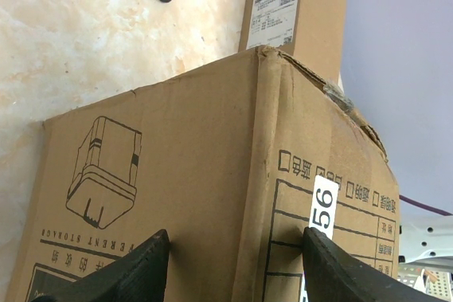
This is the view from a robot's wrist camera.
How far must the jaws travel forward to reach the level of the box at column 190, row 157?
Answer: 0.027 metres
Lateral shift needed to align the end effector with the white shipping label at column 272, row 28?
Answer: 0.045 metres right
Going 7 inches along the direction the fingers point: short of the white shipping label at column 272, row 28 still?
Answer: Yes
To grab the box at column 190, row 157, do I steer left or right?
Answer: Left
